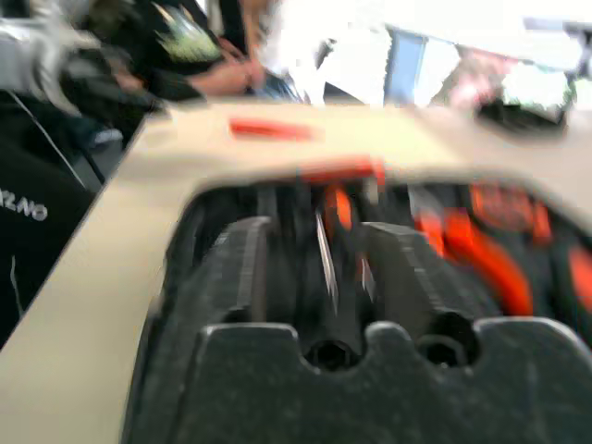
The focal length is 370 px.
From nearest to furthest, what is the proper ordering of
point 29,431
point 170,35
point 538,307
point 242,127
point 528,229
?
1. point 29,431
2. point 538,307
3. point 528,229
4. point 242,127
5. point 170,35

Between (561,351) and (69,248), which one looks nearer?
(561,351)

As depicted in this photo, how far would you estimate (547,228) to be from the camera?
27.0 centimetres

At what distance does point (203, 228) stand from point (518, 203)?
246mm

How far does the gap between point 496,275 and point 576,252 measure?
6.6 cm

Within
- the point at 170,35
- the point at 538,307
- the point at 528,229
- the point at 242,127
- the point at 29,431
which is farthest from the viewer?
the point at 170,35

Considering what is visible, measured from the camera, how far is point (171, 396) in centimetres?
6.1

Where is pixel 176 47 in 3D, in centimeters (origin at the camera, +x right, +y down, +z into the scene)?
(-29.6, -43.1, 92.7)

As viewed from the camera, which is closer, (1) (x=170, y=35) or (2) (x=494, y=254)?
(2) (x=494, y=254)

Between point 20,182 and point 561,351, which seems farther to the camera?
point 20,182

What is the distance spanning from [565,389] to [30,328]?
0.250 metres

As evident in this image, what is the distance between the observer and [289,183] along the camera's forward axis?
0.304 meters

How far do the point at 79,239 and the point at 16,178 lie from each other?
0.305 meters

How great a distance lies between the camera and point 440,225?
0.268 meters

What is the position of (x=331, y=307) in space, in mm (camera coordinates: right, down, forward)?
(21, 50, 205)

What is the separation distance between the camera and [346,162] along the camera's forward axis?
0.425 meters

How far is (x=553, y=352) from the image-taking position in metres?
0.058

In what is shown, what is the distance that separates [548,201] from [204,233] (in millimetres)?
275

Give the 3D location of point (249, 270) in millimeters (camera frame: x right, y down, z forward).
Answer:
(-9, 11, 76)

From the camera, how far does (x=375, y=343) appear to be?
6.1 cm

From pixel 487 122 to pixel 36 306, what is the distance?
2.005 feet

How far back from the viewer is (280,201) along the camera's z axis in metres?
0.287

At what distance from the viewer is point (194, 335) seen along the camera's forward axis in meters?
0.071
